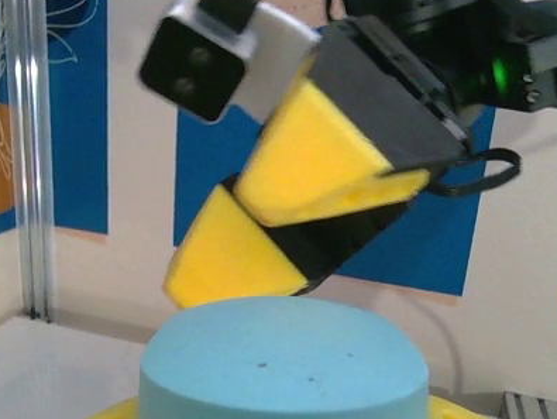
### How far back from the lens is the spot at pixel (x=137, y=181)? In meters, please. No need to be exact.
Close to 0.83 m.

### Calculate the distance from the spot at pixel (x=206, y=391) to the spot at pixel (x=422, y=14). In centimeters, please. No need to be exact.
Roughly 23 cm.

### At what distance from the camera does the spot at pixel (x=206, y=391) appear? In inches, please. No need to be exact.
Somewhere near 3 in.

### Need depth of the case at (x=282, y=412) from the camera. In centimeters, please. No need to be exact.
Around 7 cm.

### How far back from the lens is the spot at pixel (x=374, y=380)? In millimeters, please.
Maybe 75 mm.

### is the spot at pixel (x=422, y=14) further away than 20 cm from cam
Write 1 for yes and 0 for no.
1

